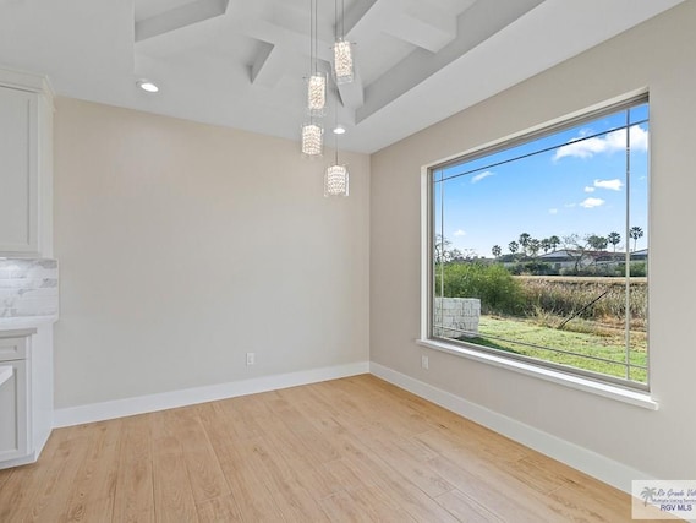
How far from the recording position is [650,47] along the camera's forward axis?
2.02 m

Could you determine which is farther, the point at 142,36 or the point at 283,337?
the point at 283,337

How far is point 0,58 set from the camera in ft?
7.04

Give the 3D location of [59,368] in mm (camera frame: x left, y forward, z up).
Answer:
(2311, 2694, -850)

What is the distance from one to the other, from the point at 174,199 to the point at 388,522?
2.94m

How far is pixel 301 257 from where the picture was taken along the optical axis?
12.5 feet

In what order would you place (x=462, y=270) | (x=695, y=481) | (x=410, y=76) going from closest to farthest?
(x=695, y=481)
(x=410, y=76)
(x=462, y=270)

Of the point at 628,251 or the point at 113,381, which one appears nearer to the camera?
the point at 628,251

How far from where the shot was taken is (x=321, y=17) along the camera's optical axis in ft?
7.79

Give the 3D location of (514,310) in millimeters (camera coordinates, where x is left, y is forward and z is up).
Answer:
(-1339, 2914, -396)

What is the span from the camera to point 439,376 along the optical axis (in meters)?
3.32

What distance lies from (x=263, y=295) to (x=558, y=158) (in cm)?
280

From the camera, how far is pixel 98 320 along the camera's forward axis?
9.30 feet

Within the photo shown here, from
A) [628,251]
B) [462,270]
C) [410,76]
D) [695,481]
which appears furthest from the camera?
[462,270]

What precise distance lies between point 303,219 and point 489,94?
2.08 m

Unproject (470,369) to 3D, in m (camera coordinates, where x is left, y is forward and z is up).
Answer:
(-1.03, 3.03, -0.91)

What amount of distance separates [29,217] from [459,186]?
11.3 ft

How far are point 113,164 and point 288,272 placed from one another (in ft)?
6.08

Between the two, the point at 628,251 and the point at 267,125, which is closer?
the point at 628,251

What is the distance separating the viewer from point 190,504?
189 cm

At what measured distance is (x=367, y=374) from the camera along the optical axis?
418cm

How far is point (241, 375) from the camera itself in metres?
3.46

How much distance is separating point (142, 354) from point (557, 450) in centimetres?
328
